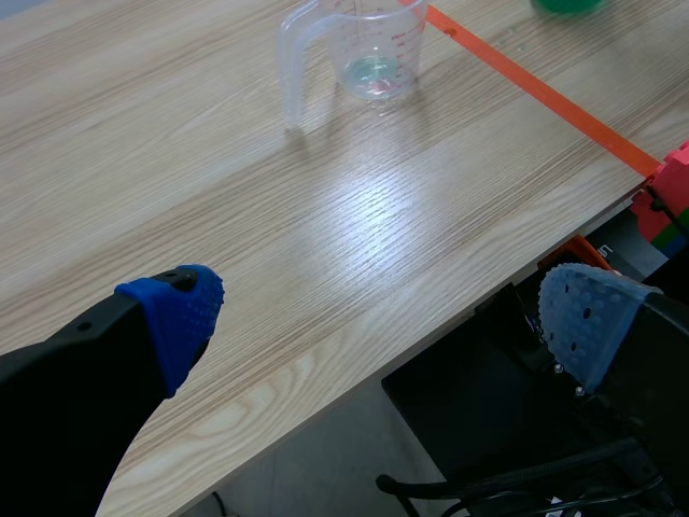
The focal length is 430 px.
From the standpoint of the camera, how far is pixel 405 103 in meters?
0.373

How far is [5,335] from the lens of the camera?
30.2 centimetres

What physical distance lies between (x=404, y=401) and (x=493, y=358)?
11.4 centimetres

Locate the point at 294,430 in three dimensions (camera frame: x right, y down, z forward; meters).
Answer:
(-0.032, 0.100, 0.257)

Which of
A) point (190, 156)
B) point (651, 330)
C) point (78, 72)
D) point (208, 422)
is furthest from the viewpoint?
point (78, 72)

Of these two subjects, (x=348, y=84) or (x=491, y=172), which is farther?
(x=348, y=84)

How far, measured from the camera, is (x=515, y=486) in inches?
16.18

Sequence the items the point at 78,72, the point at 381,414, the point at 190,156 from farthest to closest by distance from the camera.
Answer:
the point at 381,414 → the point at 78,72 → the point at 190,156

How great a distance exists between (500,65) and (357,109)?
0.454ft

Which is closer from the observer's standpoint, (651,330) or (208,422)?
(651,330)

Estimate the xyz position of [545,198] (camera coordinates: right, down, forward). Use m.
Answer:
(0.148, -0.051, 0.315)

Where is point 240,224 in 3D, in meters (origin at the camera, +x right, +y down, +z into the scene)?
(-0.083, -0.033, 0.329)

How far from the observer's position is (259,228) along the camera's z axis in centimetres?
32.5

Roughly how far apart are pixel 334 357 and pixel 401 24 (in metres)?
0.244

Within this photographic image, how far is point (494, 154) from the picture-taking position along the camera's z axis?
1.110ft

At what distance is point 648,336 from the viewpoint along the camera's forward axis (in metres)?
0.077

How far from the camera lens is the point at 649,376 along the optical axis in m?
0.077

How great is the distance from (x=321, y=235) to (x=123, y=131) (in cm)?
22.6

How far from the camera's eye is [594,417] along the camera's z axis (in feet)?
1.434

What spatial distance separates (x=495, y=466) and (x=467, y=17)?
0.464m

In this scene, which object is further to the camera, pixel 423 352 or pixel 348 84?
pixel 423 352

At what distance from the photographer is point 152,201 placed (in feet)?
1.140

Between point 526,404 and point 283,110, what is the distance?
1.297 ft
